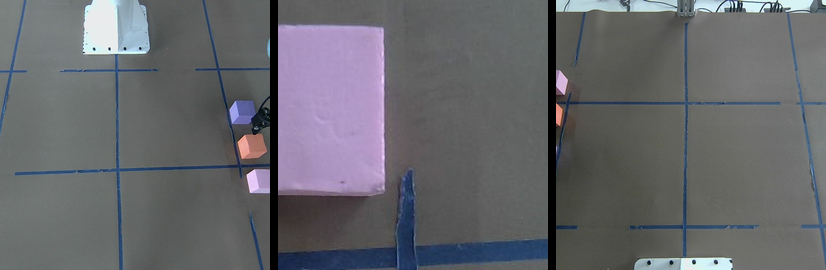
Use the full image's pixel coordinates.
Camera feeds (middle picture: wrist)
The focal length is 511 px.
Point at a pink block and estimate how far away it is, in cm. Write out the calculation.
Pixel: (297, 106)
Edges: (298, 25), (298, 194)
Span in pixels = 194 - 25 = 169 px
Real span ≈ 6.6 cm
Distance = focal length * real span / span in pixels = 511 * 6.6 / 169 = 20.0 cm
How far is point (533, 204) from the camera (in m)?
0.265
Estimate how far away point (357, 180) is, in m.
0.200
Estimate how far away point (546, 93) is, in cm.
26.8
